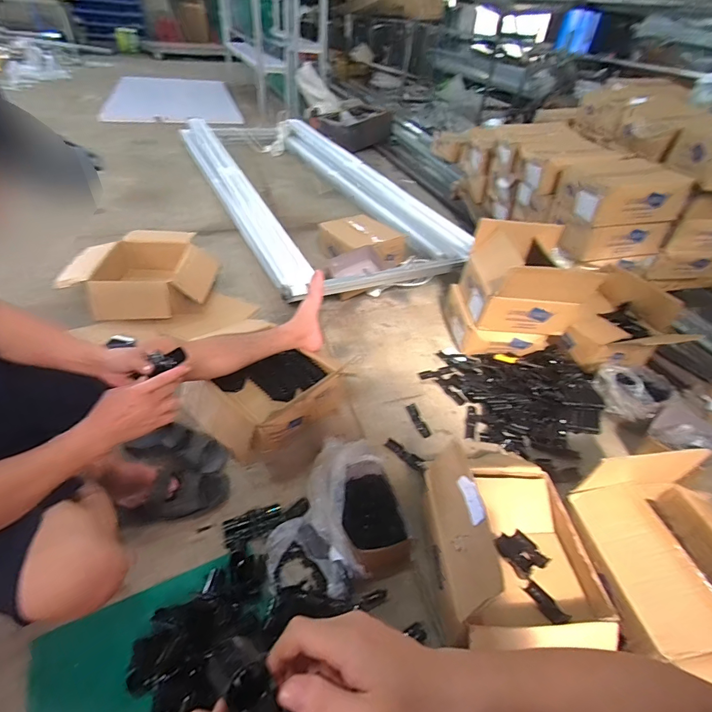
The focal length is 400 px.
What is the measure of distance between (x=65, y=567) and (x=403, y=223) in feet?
5.95

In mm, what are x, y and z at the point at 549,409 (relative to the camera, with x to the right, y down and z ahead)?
(574, 157, 1197)

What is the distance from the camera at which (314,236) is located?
2109 mm

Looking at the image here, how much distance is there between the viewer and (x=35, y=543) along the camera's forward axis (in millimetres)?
519

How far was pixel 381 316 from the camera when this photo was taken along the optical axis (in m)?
1.62

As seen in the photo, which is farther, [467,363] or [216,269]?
[216,269]

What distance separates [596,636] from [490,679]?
1.751ft

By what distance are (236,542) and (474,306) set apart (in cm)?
99.5

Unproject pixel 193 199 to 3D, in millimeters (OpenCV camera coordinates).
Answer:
(-921, -888, 2309)

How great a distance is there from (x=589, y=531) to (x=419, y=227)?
143.1 centimetres

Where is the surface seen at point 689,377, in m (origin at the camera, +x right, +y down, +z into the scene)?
(1.152, 0.074, 1.389)

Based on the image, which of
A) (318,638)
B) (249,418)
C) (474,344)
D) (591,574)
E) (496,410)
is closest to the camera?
(318,638)

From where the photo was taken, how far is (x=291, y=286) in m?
1.38

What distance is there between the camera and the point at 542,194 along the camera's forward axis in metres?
1.61

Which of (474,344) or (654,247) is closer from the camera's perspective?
(474,344)

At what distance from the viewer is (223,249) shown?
185.1cm

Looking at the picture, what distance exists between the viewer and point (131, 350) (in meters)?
0.77

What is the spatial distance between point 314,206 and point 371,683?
2261 mm

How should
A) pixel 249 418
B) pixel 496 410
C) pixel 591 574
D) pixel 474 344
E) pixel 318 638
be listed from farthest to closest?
pixel 474 344
pixel 496 410
pixel 249 418
pixel 591 574
pixel 318 638

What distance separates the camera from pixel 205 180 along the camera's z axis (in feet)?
7.92

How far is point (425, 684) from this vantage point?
0.959 feet

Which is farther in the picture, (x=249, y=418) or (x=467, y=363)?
(x=467, y=363)

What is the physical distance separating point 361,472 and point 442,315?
81.7 cm
